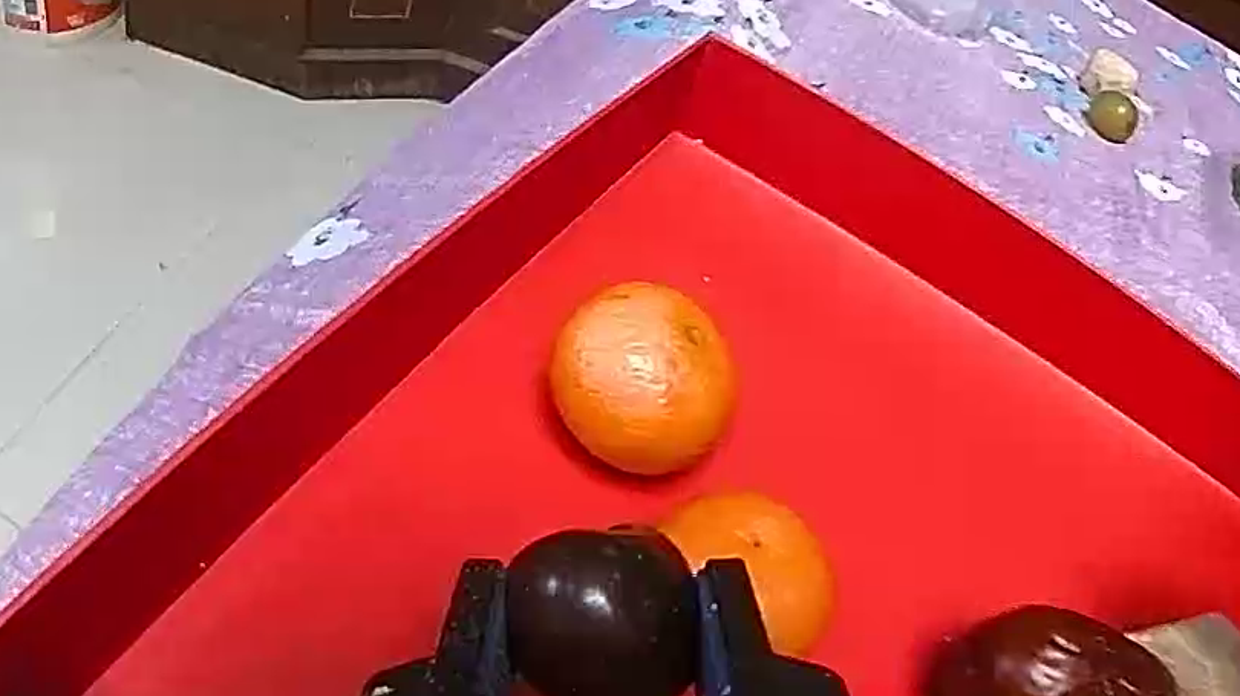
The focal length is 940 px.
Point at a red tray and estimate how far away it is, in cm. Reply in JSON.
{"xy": [986, 433], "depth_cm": 22.2}
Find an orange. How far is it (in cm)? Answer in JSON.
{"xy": [637, 370], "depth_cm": 16.4}
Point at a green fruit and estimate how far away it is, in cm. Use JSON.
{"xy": [1113, 115], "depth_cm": 38.5}
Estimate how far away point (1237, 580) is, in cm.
21.2
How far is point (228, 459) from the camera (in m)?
0.134
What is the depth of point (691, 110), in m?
0.262
